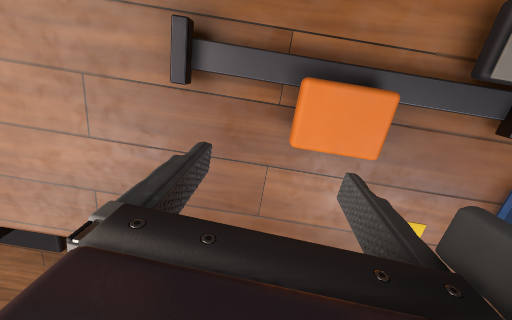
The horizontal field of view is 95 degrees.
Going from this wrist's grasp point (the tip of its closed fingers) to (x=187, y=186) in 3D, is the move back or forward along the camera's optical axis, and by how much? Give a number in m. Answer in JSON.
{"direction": "back", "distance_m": 0.051}

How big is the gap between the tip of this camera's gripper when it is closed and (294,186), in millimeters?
220

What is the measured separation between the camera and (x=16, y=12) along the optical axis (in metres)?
0.32

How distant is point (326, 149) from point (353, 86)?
82 mm

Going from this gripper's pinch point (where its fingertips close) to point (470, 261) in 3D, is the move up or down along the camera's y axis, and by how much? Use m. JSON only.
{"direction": "down", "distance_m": 0.027}

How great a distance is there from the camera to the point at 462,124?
1.135 feet

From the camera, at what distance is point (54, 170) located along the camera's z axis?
0.41m

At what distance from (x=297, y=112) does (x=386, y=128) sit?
0.11 m

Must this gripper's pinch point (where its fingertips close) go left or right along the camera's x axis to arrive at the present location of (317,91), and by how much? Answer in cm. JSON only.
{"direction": "right", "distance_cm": 5.8}

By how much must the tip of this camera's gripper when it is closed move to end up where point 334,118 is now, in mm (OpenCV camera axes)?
(82, -61, 105)

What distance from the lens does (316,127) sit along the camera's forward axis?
295 millimetres

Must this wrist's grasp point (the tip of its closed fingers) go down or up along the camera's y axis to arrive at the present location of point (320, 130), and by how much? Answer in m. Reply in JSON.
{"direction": "up", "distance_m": 0.046}

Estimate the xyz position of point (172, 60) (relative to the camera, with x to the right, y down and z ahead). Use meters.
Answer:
(-0.107, -0.127, 0.299)

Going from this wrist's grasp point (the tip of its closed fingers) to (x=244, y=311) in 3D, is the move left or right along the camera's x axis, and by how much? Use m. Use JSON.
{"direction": "left", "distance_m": 0.018}

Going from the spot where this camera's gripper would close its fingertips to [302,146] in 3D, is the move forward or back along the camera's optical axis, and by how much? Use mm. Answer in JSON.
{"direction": "forward", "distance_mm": 121}

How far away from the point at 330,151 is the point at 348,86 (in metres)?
0.08

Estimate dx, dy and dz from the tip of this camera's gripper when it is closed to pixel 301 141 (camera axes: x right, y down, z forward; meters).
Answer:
(0.043, -0.033, 0.118)

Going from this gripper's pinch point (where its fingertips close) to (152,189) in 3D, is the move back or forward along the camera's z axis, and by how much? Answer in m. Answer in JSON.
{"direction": "back", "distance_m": 0.082}

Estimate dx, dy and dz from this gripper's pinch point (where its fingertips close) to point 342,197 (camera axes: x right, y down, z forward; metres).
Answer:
(0.049, 0.019, -0.010)

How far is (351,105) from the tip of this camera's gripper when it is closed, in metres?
0.16
